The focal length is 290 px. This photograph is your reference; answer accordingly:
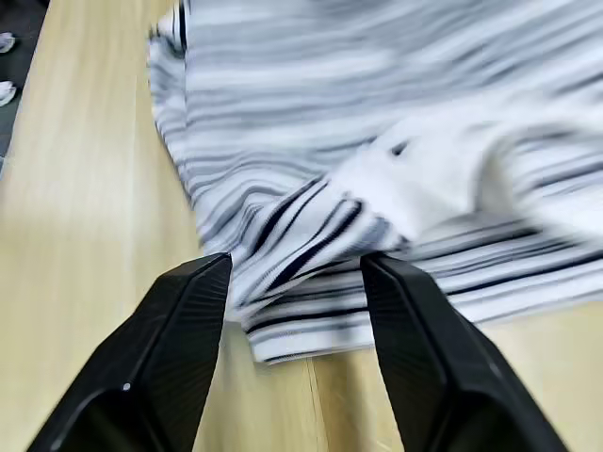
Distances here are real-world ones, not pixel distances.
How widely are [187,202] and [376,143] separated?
97mm

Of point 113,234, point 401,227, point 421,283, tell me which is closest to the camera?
point 421,283

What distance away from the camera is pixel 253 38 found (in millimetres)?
179

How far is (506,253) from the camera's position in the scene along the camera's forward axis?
0.111 m

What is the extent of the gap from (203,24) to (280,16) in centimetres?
5.2

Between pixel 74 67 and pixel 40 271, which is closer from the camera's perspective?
pixel 40 271

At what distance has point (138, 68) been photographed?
198mm

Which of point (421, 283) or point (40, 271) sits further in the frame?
point (40, 271)

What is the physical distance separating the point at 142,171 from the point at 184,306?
0.419 ft

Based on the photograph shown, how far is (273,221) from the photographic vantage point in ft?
0.367

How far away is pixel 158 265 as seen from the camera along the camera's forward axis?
0.138 meters

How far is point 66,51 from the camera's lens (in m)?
0.222

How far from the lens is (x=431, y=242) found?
114mm

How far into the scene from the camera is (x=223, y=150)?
152 millimetres

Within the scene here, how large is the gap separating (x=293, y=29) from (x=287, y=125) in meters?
0.072

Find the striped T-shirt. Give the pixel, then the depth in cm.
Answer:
[377,122], 14.3 cm

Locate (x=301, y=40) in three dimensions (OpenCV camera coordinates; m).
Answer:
(0.001, -0.121, 0.172)

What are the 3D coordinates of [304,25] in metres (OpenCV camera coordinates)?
(0.003, -0.133, 0.176)
